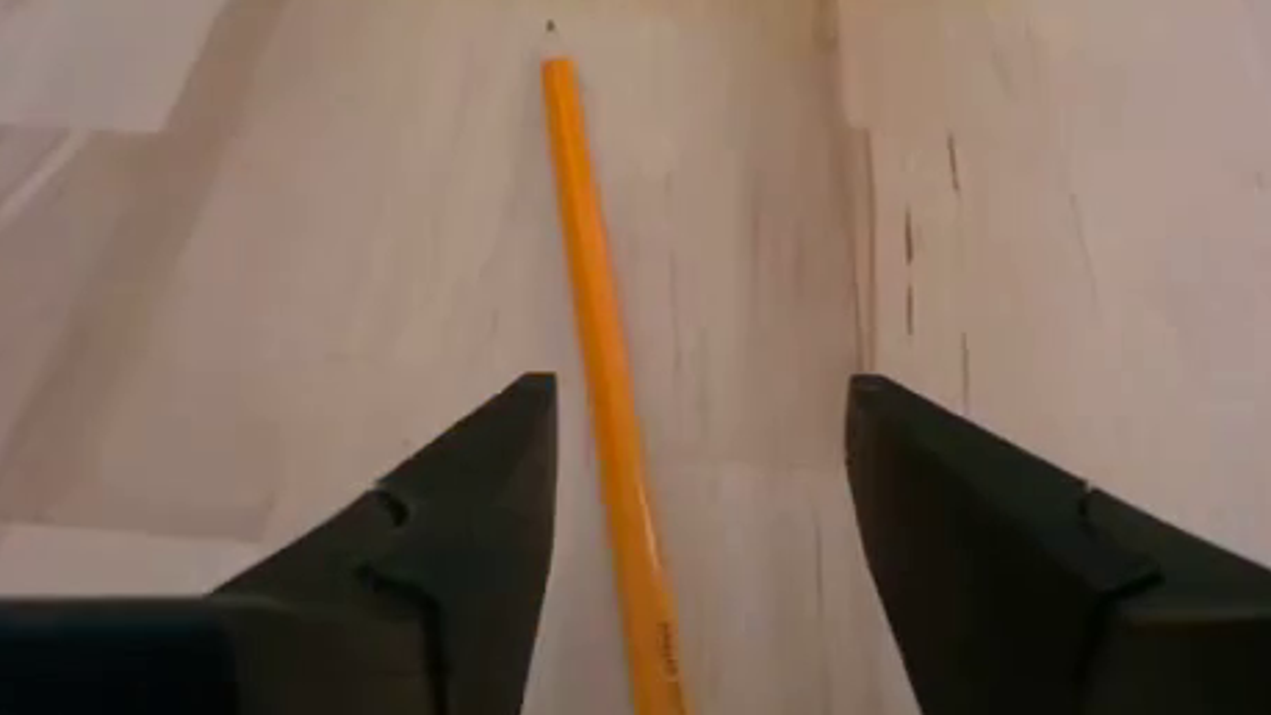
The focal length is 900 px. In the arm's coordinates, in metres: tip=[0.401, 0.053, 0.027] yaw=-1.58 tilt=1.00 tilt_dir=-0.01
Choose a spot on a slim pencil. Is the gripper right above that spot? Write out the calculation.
Slim pencil: pixel (602, 389)
Where the gripper would land: (696, 516)
Gap right in the image: about -0.014 m
Gap up in the image: about 0.020 m
Image right, in the arm's axes = (cos(yaw), sin(yaw)) = (cos(-1.58), sin(-1.58)) = (-0.009, -1.000)
Image up, in the arm's axes = (-sin(yaw), cos(yaw)) = (1.000, -0.009)
Move = gap right * image right + gap up * image up = -0.014 * (-0.009, -1.000) + 0.020 * (1.000, -0.009) = (0.020, 0.014) m
Goal = tip + move = (0.401, 0.053) + (0.020, 0.014) = (0.421, 0.067) m
Length of the move = sqrt(0.020^2 + 0.014^2) = 0.024 m
Lined up (within 0.02 m)? 0.024 >= 0.02, so no
